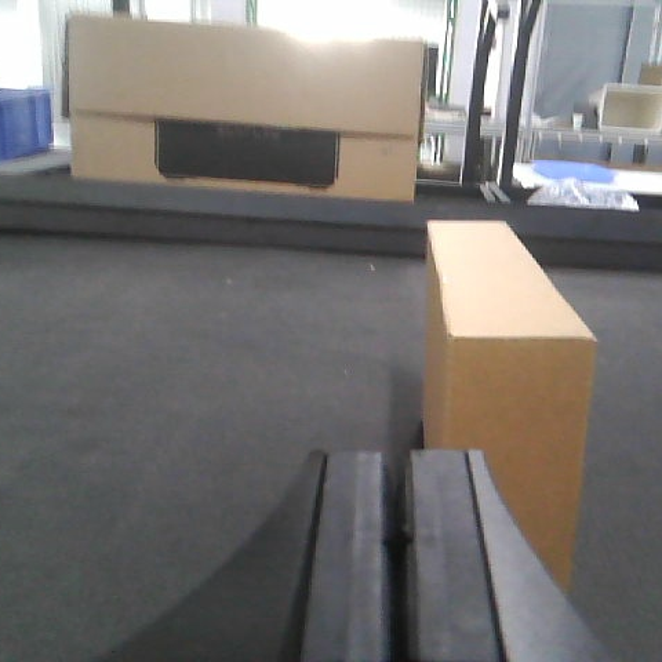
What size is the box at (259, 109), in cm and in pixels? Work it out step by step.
Real size ~ 47.6 cm
Opposite edges: (71, 95), (419, 121)
Apparent size = sqrt((419 - 71)**2 + (121 - 95)**2) = 349 px
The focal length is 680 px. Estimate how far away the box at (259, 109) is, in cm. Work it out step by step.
Depth = focal length * real size / apparent size = 680 * 47.6 / 349 = 92.7 cm
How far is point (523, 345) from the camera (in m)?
0.255
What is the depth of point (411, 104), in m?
0.930
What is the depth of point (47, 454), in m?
0.433
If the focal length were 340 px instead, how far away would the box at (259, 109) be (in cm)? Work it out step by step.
Depth = focal length * real size / apparent size = 340 * 47.6 / 349 = 46.4 cm
